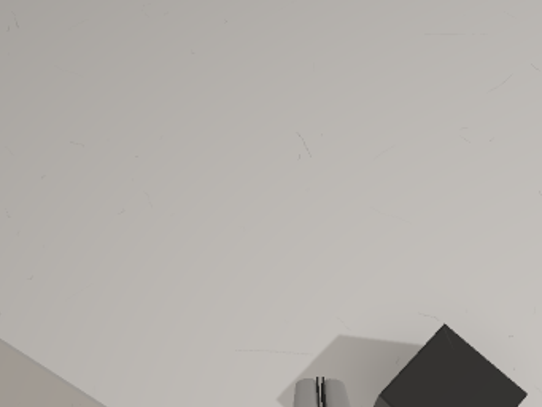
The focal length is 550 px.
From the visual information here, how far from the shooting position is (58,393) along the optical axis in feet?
3.652

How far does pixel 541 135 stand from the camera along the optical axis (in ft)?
1.116

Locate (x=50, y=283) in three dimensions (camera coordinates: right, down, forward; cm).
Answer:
(-13.0, 4.8, 32.8)

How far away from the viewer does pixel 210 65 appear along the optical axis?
0.394 meters

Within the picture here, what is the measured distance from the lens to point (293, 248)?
32.2 cm

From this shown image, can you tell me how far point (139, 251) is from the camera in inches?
13.07

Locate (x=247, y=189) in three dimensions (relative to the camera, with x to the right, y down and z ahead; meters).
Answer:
(-0.015, -0.008, 0.344)

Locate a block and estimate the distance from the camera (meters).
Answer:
(449, 403), 0.231 meters

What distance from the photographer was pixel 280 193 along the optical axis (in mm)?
341

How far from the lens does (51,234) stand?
1.129 feet

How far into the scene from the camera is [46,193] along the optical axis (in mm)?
359
